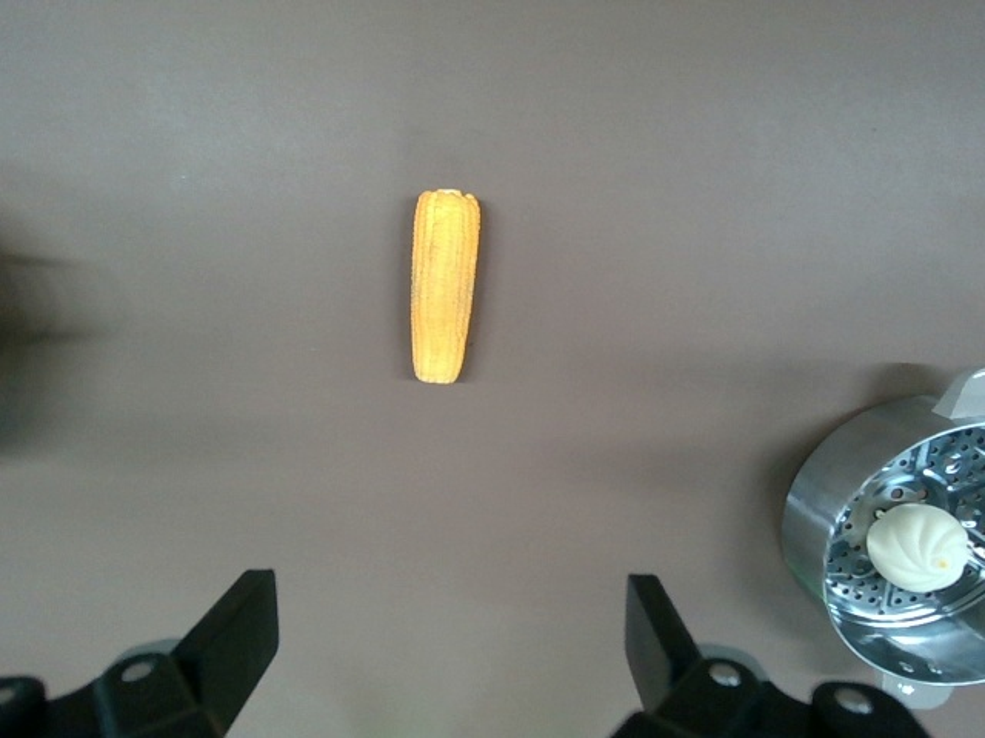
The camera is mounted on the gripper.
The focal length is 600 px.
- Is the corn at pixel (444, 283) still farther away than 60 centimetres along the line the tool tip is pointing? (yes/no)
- no
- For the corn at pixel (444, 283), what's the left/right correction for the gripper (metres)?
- Around 0.026 metres to the left.
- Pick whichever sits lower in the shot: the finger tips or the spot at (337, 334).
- The finger tips are lower in the shot.
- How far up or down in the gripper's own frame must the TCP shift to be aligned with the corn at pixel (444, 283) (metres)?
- Move the gripper 0.092 metres up.
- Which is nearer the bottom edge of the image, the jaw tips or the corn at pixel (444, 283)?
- The jaw tips are closer to the bottom edge than the corn at pixel (444, 283).
